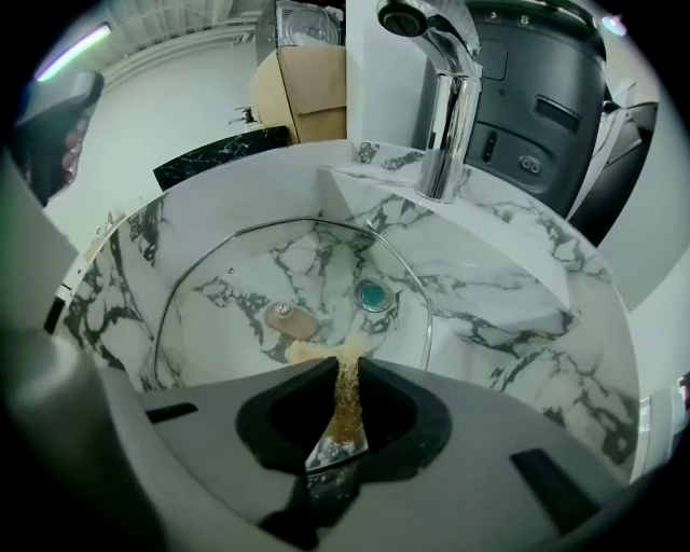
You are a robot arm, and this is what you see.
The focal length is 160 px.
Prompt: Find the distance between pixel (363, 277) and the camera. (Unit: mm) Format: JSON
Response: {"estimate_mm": 255}

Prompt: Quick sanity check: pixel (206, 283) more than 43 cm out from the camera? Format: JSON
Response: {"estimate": false}

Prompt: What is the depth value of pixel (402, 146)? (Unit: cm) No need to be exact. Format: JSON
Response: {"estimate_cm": 62}

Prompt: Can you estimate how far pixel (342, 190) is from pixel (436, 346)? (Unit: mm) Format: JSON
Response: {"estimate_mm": 257}

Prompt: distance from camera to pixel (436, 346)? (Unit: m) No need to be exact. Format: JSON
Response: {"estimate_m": 0.18}

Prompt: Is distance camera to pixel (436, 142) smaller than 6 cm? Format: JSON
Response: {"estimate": false}

